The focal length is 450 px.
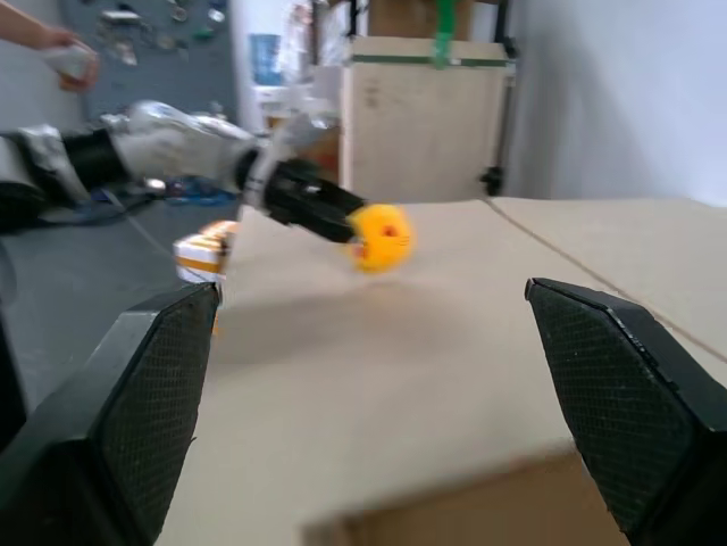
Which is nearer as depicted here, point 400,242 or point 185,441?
point 185,441

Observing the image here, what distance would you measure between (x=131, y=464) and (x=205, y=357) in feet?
0.115

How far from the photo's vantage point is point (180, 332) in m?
0.080

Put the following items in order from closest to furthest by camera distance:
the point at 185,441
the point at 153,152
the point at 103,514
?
the point at 103,514 → the point at 185,441 → the point at 153,152

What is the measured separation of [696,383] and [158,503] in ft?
0.271

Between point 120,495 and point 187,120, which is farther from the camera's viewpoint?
point 187,120

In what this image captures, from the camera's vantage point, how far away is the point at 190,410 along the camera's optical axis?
0.082 metres

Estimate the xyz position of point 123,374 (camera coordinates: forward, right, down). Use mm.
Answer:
(62, -33, 14)

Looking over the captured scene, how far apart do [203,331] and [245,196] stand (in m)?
0.345

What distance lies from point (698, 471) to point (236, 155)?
40.9 cm

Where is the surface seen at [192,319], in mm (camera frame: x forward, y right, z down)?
(87, -32, 9)

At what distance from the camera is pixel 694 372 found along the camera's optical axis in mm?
66

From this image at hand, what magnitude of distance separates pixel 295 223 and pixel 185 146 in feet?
0.395

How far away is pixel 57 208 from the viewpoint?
39.8cm

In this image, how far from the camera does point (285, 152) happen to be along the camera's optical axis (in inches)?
16.29

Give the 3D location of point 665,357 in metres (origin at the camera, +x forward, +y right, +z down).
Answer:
(0.067, 0.046, 0.013)

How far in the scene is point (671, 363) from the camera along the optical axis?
0.066m

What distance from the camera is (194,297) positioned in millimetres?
91

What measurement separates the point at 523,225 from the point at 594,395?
65.8 cm

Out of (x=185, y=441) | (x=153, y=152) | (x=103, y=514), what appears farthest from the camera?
(x=153, y=152)

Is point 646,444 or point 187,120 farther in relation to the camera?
point 187,120

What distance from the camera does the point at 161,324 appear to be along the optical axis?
0.074 m

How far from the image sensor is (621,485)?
0.070 metres
